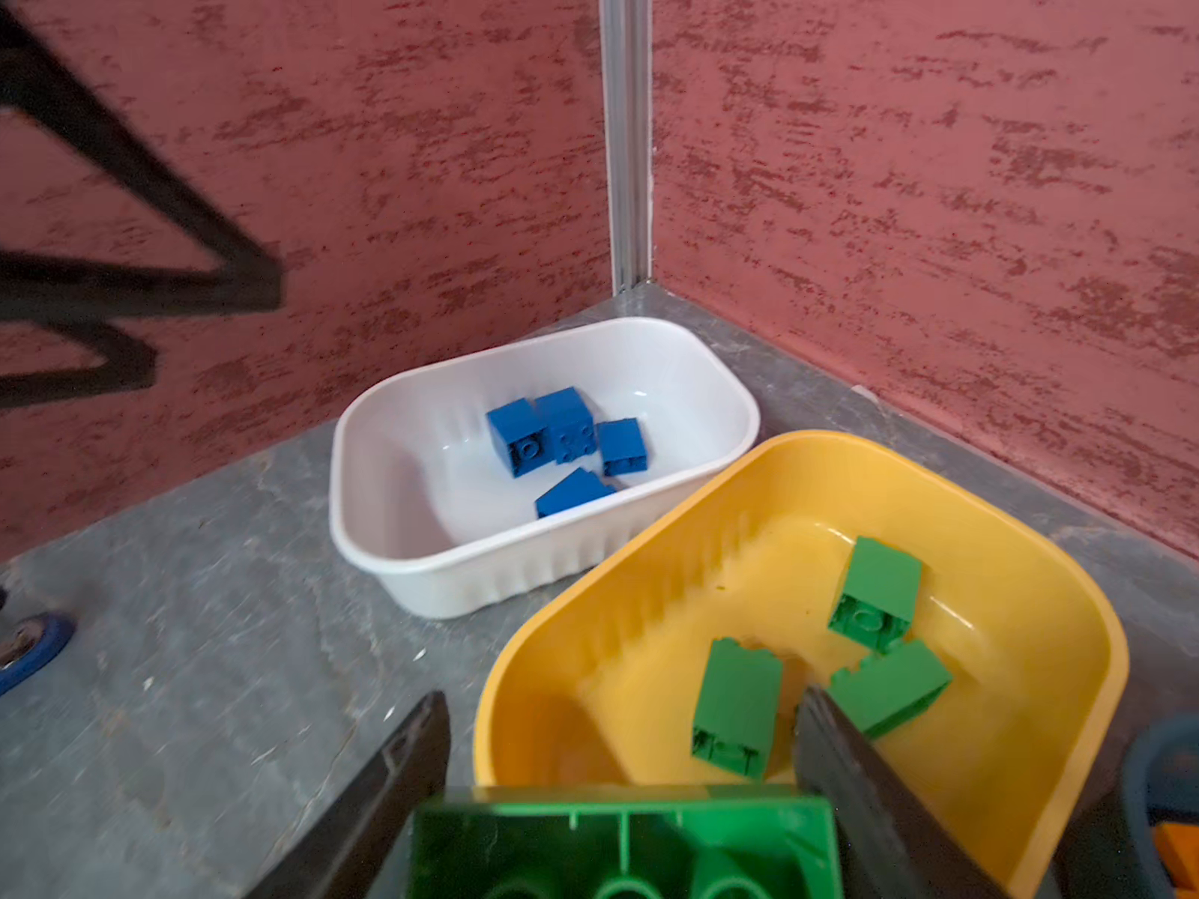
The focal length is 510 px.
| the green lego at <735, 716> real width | 1.2 inches |
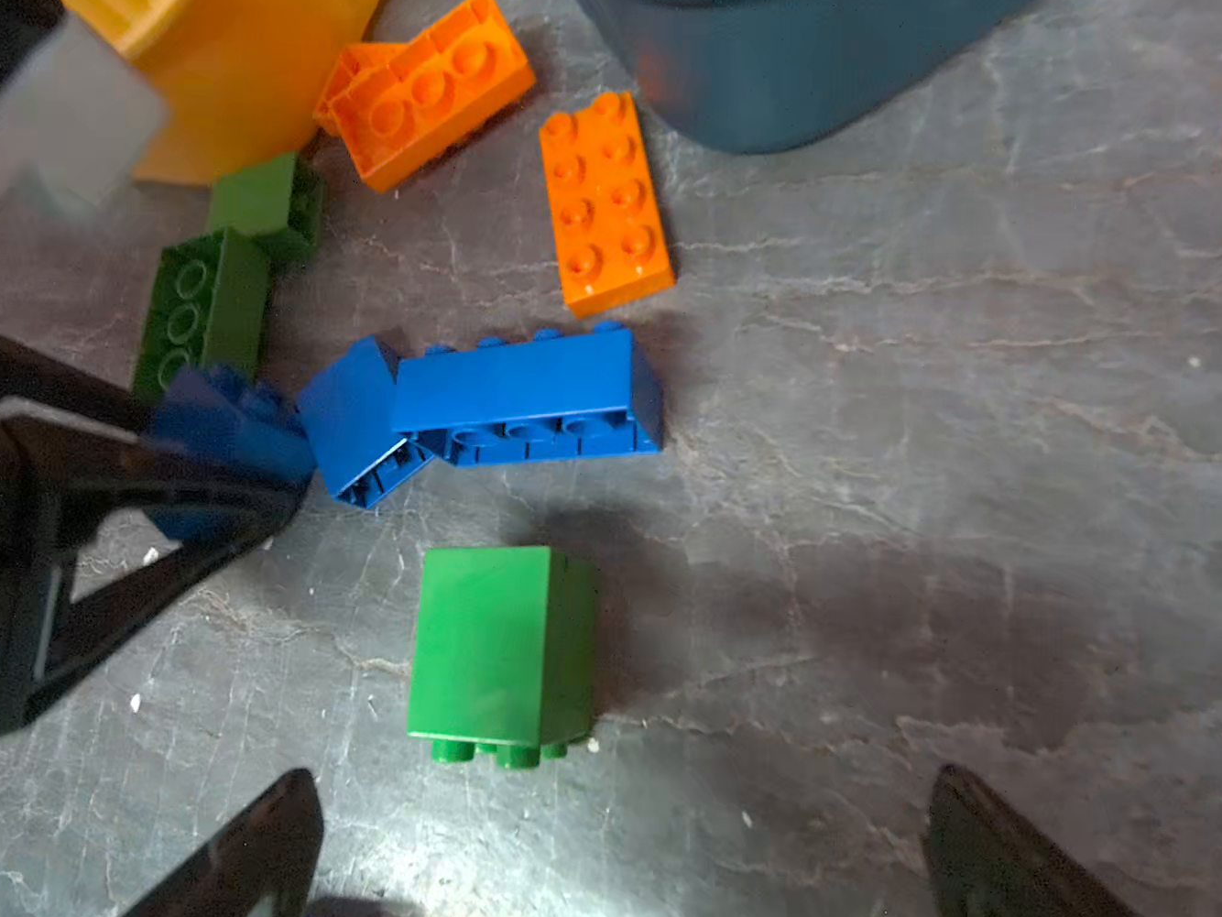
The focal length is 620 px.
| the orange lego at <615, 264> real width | 1.2 inches |
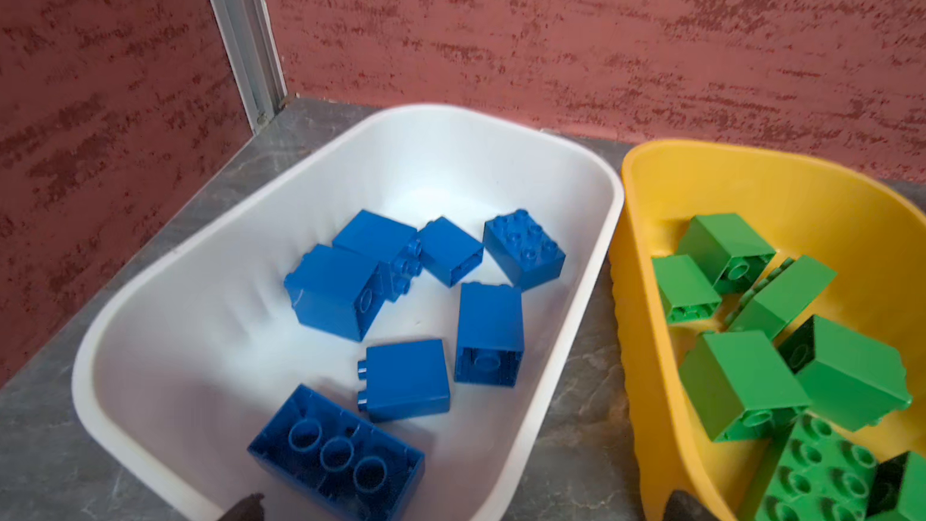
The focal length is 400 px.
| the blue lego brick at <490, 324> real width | 1.2 inches |
